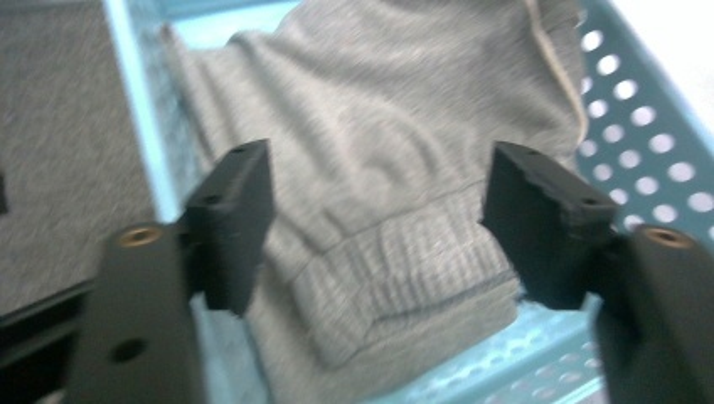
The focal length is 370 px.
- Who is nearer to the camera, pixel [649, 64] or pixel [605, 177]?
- Pixel [649, 64].
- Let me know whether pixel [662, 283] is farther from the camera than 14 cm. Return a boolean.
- False
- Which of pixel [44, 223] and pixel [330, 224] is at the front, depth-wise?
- Pixel [330, 224].
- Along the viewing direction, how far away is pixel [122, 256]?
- Roughly 6.8 cm.
